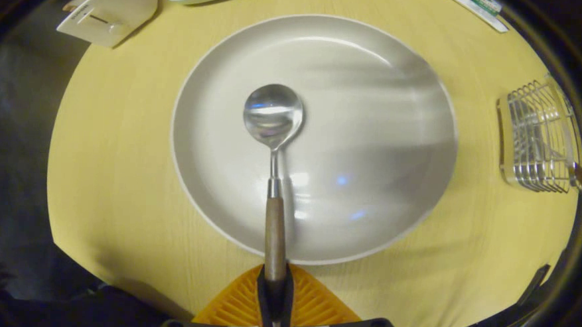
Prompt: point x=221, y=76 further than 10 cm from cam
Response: yep

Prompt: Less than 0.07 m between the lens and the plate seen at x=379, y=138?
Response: nope

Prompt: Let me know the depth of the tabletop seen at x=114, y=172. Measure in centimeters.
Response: It's roughly 19.6 cm from the lens.

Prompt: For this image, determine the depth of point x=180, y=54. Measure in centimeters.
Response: About 20.4 cm from the camera.

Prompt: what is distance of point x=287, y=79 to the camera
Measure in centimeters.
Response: About 16.8 cm.

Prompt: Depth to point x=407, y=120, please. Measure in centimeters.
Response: 14.9 cm, roughly.

